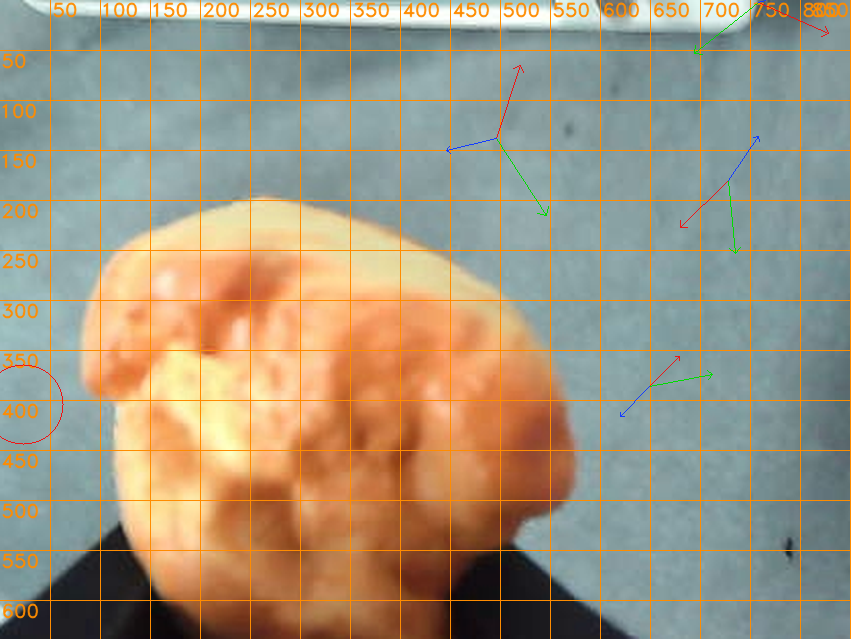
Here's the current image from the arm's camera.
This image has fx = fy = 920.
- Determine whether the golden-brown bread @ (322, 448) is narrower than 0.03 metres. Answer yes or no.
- no
